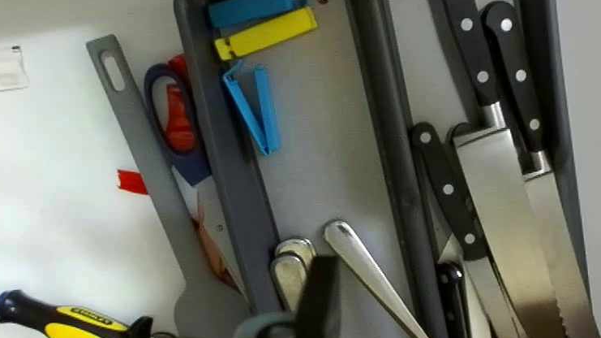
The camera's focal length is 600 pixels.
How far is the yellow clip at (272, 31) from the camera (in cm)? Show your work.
Actual size: about 6.4 cm
Edges: (217, 52), (313, 17)
Size in pixels = sqrt((313 - 217)^2 + (52 - 17)^2) = 102 px
Depth = focal length * actual size / size in pixels = 600 * 6.4 / 102 = 37.6 cm
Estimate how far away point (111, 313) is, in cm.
43.7
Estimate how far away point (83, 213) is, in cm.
41.6
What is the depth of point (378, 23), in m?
0.359
